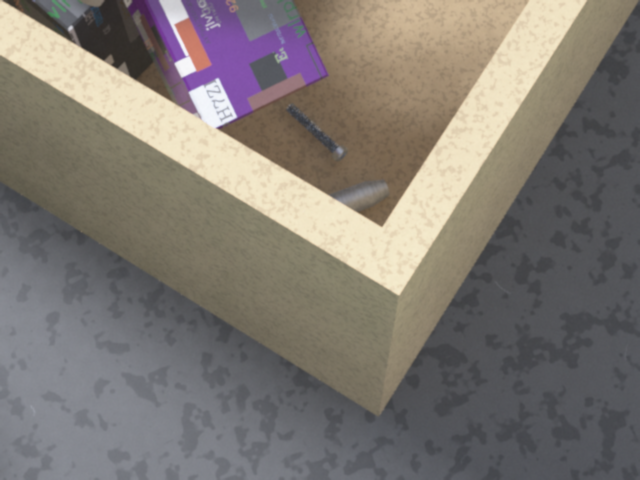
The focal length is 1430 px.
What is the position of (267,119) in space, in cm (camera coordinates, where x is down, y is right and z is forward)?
(-4.5, -2.0, 53.5)

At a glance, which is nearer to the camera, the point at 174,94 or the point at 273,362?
the point at 174,94

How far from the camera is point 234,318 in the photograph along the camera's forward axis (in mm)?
500

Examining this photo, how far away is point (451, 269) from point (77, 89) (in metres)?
0.139

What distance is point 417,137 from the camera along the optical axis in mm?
532

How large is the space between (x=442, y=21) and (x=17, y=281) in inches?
7.35

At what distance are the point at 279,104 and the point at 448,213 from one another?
19.9cm

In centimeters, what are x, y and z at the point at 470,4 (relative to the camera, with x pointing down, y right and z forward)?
(-9.0, 5.8, 54.8)

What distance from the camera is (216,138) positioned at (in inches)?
13.97

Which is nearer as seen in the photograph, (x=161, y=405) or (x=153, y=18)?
(x=153, y=18)

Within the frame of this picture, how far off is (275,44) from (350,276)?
4.33 inches

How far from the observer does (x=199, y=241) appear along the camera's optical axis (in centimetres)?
42.1

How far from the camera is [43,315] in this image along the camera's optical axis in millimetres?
517

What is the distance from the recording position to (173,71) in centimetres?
43.9

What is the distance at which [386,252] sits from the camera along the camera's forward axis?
346 millimetres

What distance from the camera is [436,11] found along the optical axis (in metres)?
0.547
